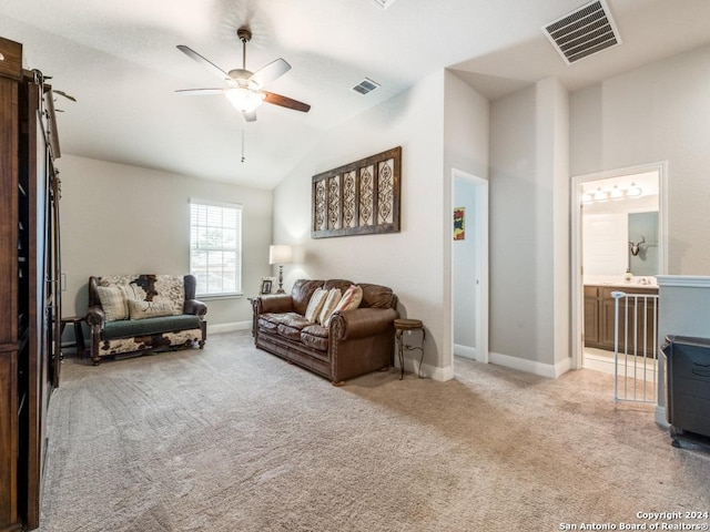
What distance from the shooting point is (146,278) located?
4980 millimetres

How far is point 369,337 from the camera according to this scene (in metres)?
3.55

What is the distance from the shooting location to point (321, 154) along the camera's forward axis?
5.22 meters

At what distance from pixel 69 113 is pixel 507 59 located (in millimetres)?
5000

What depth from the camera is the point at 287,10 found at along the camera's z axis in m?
2.74

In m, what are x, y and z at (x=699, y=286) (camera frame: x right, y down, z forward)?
(2.44, 0.15, 2.34)

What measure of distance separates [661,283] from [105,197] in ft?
21.4

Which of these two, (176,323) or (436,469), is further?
(176,323)

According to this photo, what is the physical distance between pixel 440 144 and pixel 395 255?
132 centimetres

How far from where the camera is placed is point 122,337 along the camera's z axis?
4129 millimetres

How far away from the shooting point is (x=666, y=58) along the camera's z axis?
10.7 ft

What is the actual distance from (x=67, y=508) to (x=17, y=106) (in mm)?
1874

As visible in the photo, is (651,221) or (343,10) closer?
(343,10)

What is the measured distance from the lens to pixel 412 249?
3.79 metres

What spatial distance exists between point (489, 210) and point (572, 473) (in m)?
2.98

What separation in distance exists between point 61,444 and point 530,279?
440cm

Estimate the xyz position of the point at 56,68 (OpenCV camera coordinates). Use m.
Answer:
(-3.05, -2.02, 3.38)

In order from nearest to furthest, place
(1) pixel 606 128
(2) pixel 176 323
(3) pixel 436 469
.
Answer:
(3) pixel 436 469 < (1) pixel 606 128 < (2) pixel 176 323

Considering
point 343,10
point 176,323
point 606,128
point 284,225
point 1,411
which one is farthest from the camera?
point 284,225

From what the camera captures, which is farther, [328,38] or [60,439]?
[328,38]

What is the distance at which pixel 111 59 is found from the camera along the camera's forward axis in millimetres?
3418

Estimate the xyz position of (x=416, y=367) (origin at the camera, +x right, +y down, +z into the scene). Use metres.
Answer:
(0.69, 1.13, 3.69)

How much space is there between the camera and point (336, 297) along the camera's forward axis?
13.2 ft
